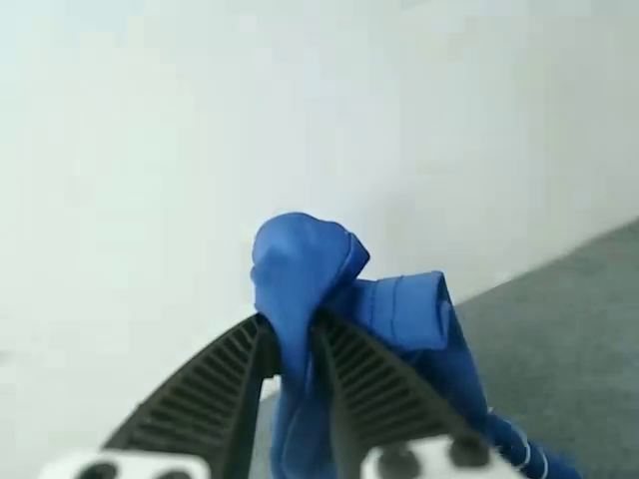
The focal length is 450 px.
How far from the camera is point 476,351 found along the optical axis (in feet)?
1.64

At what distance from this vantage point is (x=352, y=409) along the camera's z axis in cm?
9.1

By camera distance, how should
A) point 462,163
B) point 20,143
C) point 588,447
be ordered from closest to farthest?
point 588,447 → point 20,143 → point 462,163

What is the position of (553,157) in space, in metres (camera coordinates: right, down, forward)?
(0.270, -0.095, 0.519)

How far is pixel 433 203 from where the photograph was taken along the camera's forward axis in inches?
20.41

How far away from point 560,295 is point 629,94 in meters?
0.24

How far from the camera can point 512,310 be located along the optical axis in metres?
0.52

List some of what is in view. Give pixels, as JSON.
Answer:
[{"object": "blue shirt", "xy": [309, 263]}]

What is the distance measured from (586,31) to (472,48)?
0.434 feet

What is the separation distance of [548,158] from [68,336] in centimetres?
58.1

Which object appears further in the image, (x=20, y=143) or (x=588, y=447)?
(x=20, y=143)

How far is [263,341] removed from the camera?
119 millimetres

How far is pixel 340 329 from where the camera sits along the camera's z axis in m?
0.12

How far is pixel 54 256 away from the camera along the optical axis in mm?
470

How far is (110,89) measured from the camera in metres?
0.42

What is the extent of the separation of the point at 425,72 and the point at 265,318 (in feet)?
1.30

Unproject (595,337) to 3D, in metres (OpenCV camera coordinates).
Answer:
(0.278, 0.097, 0.452)

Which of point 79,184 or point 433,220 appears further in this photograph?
point 433,220
